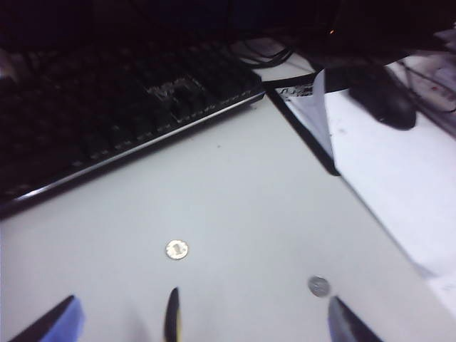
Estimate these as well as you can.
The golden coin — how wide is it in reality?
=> about 19 millimetres
